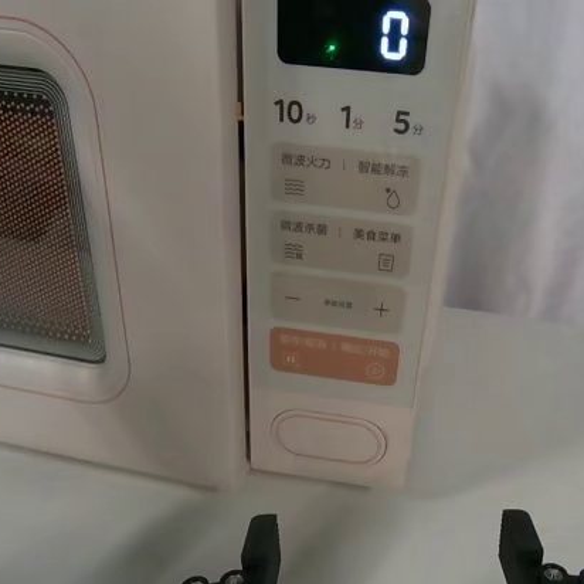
1. Can you estimate how far the control panel near 338,257 is from the button near 328,438?
about 95 mm
2. What depth would a depth sensor at the camera report for the control panel near 338,257?
about 231 mm
3. Tell me the distance from the viewpoint to the display near 352,34.
about 193 mm
4. I'd like the distance from the camera to the button near 328,438.
about 277 mm
